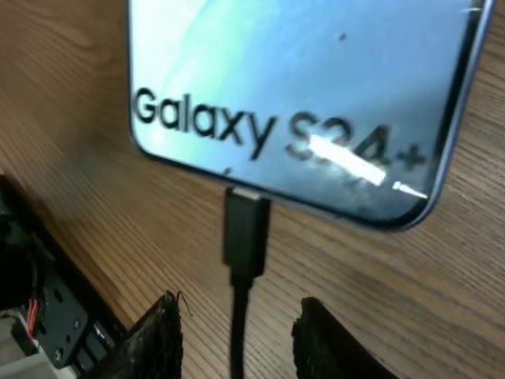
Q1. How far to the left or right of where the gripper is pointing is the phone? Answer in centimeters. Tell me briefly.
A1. Lining my fingers up with the phone takes a sideways move of 1.0 cm right.

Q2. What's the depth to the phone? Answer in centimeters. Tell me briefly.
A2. The phone appears at a camera distance of 6.3 cm.

